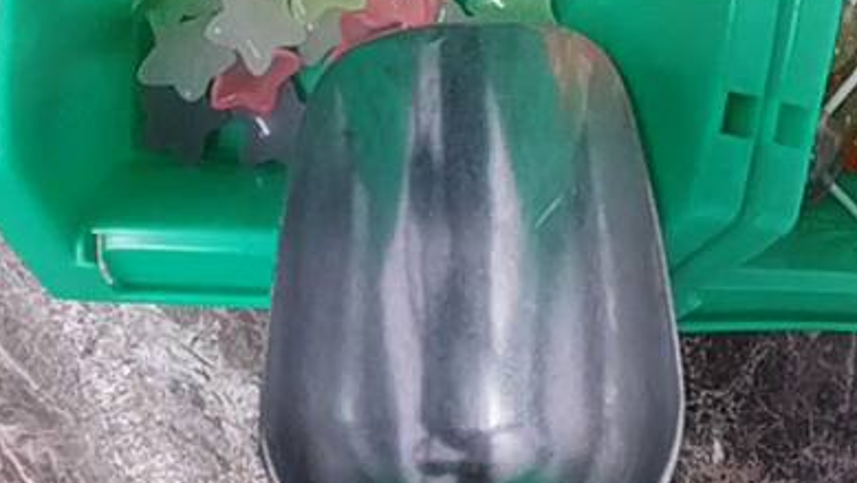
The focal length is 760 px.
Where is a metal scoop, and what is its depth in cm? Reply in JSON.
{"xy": [474, 384], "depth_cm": 9.0}
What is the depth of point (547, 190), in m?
0.100
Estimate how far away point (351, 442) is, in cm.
9.1
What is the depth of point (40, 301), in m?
0.175
